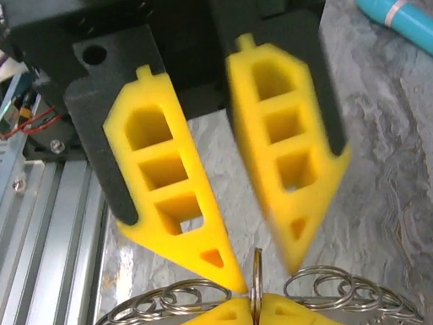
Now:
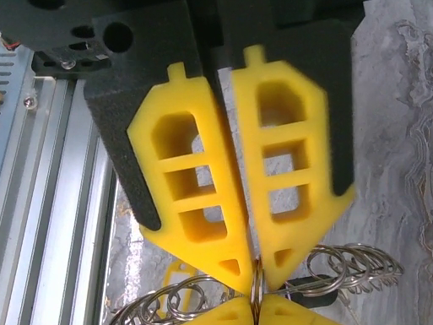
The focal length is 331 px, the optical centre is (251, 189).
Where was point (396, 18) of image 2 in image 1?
[351, 91]
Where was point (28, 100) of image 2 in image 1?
[17, 183]
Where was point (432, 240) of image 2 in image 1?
[417, 283]
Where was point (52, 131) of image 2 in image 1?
[39, 210]
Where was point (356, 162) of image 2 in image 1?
[333, 215]
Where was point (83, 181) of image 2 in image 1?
[68, 256]
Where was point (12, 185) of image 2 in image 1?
out of view
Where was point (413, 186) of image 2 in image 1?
[390, 233]
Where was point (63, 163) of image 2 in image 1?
[49, 240]
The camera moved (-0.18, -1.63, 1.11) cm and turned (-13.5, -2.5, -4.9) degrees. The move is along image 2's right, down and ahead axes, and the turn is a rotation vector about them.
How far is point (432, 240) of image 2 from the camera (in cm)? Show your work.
Same point in image 1: (417, 283)
Lens distortion: small
With the camera's turn undone = (417, 283) rotated by (13.5, 2.5, 4.9) degrees = (423, 218)
Shift in y = 218 − 240 = -22 px
Pixels from centre = 218 − 189 = 29 px
Depth = (focal length × move down − pixels from centre × move ahead) ÷ shift = (331 × (-1.63) − 29 × 1.11) ÷ (-22) = (-539.53 − 32.19) ÷ (-22) = -571.72 ÷ (-22) = 26.0 cm
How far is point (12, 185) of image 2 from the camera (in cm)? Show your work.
Same point in image 1: out of view, so can't triangulate
Depth by eye ≈ 27.5 cm
